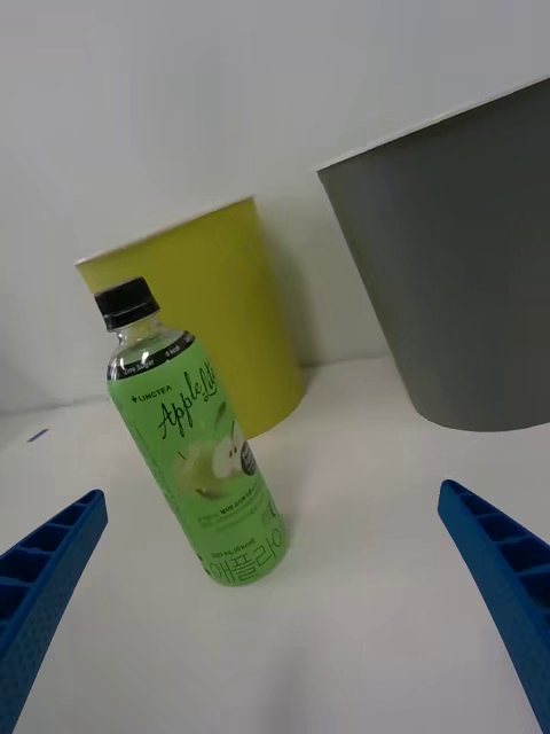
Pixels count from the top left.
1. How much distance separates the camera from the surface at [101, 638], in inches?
11.8
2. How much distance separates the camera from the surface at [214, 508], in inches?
10.8
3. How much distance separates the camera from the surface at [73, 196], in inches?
24.7
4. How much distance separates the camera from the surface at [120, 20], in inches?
19.3
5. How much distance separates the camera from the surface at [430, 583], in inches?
9.9
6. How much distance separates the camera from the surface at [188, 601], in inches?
11.9
